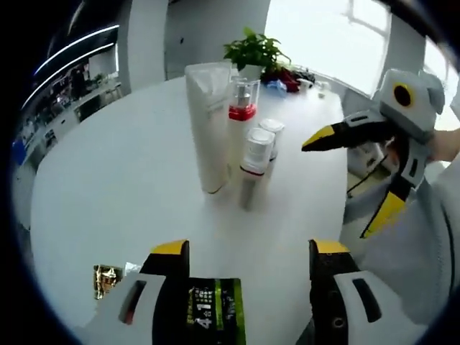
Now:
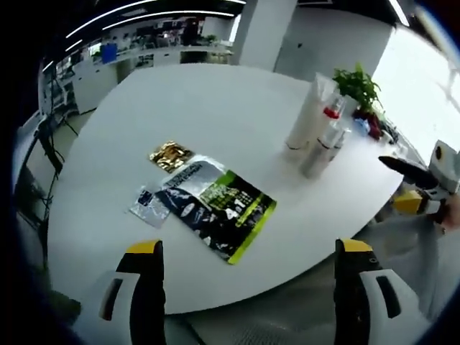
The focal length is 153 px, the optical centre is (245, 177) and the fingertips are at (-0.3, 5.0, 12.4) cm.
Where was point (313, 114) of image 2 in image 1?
[215, 135]
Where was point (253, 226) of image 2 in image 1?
[235, 320]
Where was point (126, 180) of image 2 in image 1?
out of view
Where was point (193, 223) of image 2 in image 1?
out of view
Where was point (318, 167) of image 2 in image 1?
[258, 193]
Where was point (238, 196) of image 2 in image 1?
[197, 300]
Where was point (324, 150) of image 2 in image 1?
[258, 178]
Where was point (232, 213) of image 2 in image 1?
[205, 321]
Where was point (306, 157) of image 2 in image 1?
[240, 188]
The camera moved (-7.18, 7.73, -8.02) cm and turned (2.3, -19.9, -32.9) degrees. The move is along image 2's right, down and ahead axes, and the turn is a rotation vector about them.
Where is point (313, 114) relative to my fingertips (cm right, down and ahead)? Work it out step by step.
Same point in image 1: (215, 135)
Lens distortion: too large to triangulate
Estimated depth ≈ 22.7 cm
Right of the camera ≈ 11.7 cm
Down from the camera ≈ -10.7 cm
Offset = (right, down, depth) - fingertips = (11.7, -10.7, 22.7) - (-0.3, 5.0, 12.4) = (12.0, -15.7, 10.3) cm
Between the fingers? no
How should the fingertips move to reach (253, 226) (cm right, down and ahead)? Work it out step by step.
Same point in image 1: (235, 320)
Lens distortion: too large to triangulate
Estimated depth ≈ 20.3 cm
Right of the camera ≈ 1.1 cm
Down from the camera ≈ 6.8 cm
Offset = (right, down, depth) - fingertips = (1.1, 6.8, 20.3) - (-0.3, 5.0, 12.4) = (1.4, 1.8, 7.9) cm
Between the fingers? no
